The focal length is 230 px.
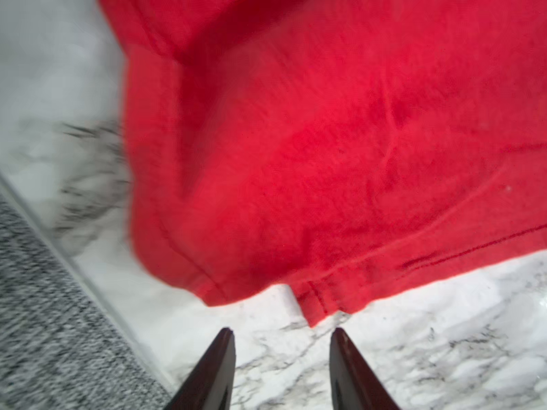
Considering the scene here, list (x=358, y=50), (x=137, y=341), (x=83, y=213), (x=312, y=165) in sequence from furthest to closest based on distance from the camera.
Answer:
(x=137, y=341) > (x=83, y=213) > (x=312, y=165) > (x=358, y=50)

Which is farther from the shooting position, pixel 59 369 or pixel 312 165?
pixel 59 369

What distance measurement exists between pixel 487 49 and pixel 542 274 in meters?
0.137

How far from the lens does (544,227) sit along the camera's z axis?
124 mm

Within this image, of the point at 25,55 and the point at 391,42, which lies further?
the point at 25,55

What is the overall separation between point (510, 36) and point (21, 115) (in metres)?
0.220

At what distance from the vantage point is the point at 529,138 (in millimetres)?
105

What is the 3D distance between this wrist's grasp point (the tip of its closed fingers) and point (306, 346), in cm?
6.7

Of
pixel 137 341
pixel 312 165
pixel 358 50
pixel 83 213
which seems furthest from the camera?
pixel 137 341

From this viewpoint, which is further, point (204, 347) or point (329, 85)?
point (204, 347)

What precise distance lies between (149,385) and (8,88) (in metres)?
0.225

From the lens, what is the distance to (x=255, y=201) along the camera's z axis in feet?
0.369

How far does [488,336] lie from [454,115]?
14.5cm

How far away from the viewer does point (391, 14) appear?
8.1cm

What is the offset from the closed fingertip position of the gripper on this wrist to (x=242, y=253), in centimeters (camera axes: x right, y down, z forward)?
(-1.8, -2.7, 2.8)

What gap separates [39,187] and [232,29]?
123 mm

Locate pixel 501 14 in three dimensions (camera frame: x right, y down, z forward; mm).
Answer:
(90, -71, 90)

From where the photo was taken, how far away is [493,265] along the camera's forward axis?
0.432ft

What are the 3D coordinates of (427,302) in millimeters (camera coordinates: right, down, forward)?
(98, 58, 142)

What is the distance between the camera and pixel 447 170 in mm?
108

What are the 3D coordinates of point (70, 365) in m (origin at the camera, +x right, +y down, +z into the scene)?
(-0.145, 0.107, 0.164)

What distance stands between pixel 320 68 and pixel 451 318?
6.45 inches

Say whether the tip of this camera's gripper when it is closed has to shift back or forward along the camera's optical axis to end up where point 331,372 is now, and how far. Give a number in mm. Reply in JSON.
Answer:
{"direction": "back", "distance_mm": 25}

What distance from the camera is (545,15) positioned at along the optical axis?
9.1cm

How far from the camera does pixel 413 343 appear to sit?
0.492 ft

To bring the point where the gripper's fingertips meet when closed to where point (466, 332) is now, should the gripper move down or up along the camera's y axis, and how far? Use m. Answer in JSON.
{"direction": "down", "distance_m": 0.027}

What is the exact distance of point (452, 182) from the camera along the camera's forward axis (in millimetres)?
110
